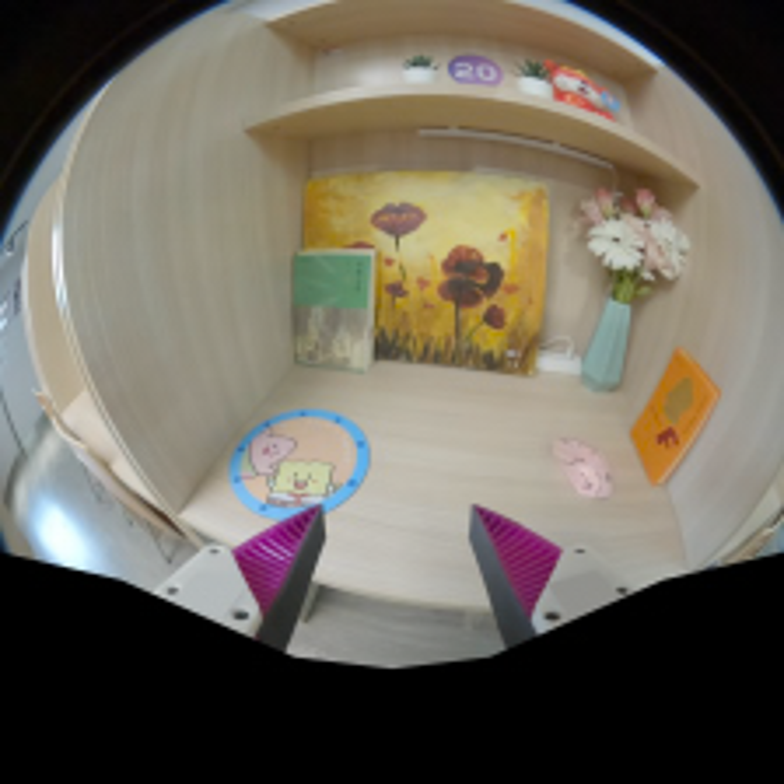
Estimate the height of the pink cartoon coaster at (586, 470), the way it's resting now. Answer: It stands 1.5 inches high.
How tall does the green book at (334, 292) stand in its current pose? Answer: It stands 8.8 inches high.
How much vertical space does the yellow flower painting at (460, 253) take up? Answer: I'd say 14.8 inches.
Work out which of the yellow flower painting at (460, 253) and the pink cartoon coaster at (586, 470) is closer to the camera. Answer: The pink cartoon coaster.
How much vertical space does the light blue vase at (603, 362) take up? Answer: It's 7.3 inches tall.
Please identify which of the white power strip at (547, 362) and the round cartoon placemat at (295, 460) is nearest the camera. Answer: The closer one is the round cartoon placemat.
